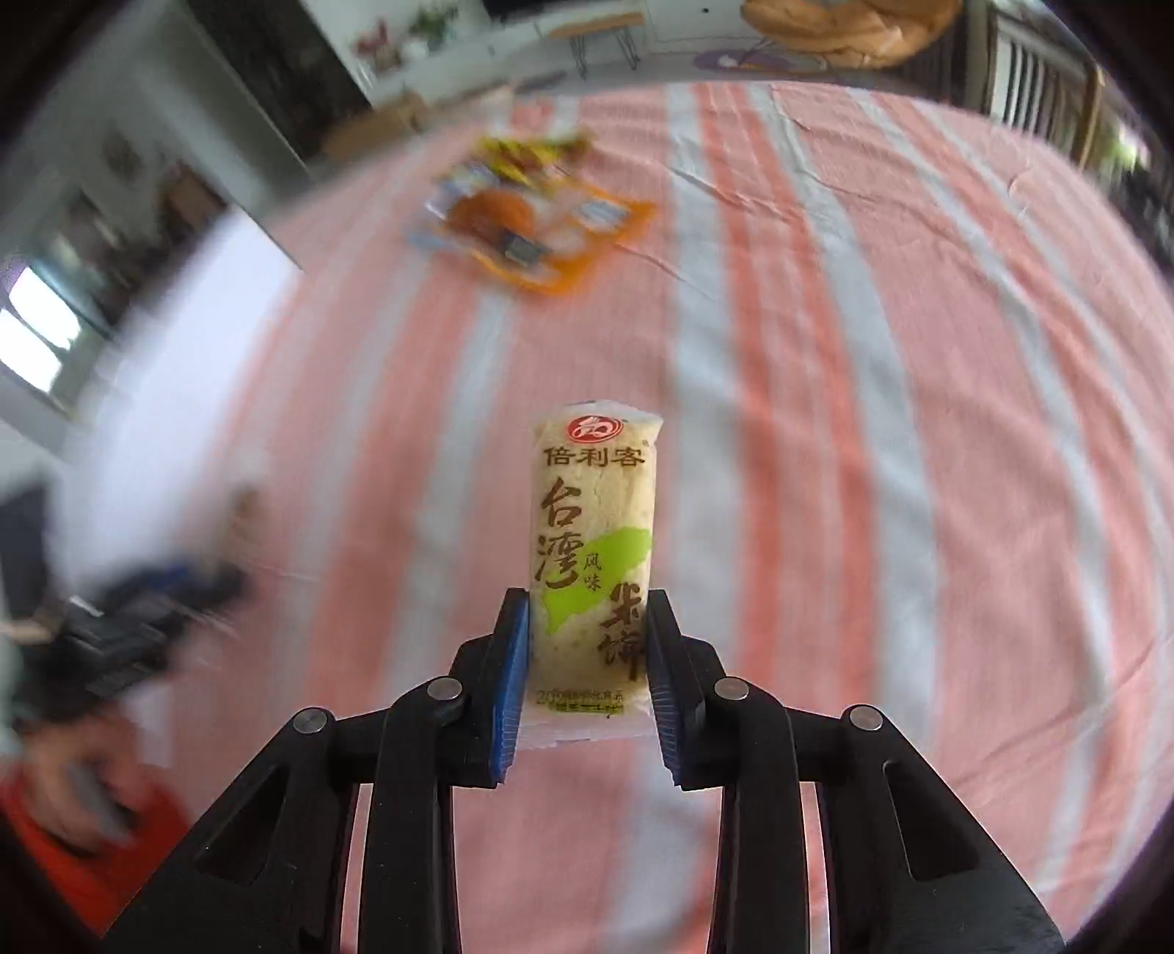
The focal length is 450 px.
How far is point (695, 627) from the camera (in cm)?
13.2
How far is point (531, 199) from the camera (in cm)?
24.9
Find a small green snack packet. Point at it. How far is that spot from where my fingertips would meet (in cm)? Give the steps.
Where the fingertips would meet: at (585, 608), depth ≈ 12.9 cm
Small green snack packet: at (593, 452), depth ≈ 10.9 cm
Ahead = object depth − fingertip depth = 10.9 − 12.9 = -2.0 cm
Right of the fingertips ≈ 0.2 cm
Down from the fingertips ≈ -4.4 cm
Distance = √(ahead² + right² + down²) = √((-2.0)² + 0.2² + (-4.4)²) = 4.8 cm
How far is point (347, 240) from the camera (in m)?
0.329
